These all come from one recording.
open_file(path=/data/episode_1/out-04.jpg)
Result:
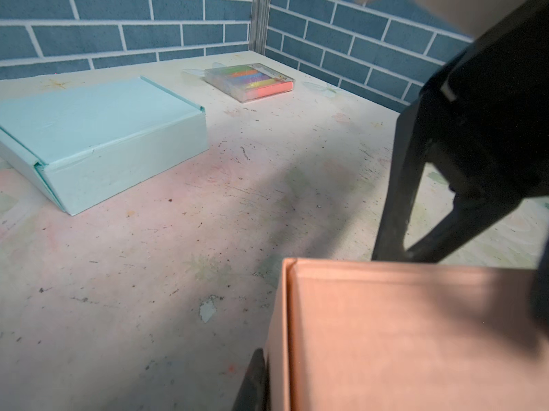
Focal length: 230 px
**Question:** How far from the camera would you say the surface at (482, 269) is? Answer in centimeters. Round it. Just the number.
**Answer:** 6

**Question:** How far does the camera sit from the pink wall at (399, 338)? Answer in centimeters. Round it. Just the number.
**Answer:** 5

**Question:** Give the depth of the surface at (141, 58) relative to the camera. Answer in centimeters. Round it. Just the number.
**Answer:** 47

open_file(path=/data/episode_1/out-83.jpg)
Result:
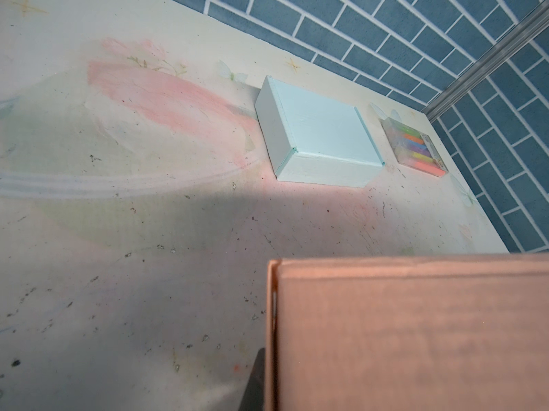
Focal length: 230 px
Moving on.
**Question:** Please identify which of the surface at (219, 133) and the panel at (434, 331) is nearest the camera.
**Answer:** panel at (434, 331)

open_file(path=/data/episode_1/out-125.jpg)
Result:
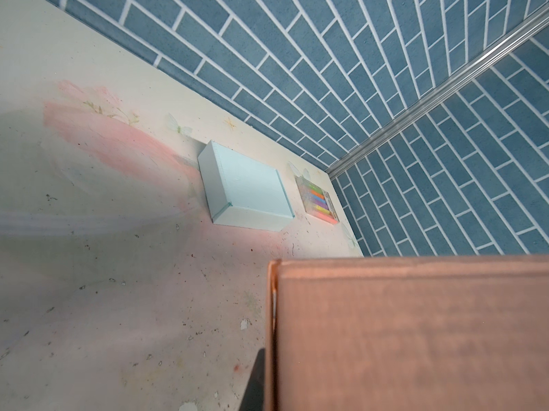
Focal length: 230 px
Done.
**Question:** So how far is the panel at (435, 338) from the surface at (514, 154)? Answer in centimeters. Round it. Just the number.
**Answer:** 81

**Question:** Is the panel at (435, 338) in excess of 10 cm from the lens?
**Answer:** No.

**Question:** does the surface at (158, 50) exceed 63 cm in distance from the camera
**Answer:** No.

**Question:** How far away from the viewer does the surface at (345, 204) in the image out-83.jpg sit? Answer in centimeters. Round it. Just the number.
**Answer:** 30

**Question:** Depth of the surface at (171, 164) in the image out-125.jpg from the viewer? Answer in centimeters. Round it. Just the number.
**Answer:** 32

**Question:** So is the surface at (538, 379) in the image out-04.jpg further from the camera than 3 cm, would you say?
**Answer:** Yes.

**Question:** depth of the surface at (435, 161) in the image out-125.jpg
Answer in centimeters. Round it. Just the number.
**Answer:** 71

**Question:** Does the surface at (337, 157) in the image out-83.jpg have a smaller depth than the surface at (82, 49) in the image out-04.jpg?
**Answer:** Yes.

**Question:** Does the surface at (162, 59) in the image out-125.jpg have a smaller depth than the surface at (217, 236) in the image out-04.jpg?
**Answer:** No.

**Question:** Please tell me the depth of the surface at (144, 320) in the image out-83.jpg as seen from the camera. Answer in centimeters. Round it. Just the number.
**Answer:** 15

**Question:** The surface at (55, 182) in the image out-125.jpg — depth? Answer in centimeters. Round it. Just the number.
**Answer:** 21

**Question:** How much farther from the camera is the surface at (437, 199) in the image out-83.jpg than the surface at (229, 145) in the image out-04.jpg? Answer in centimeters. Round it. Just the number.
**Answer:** 15

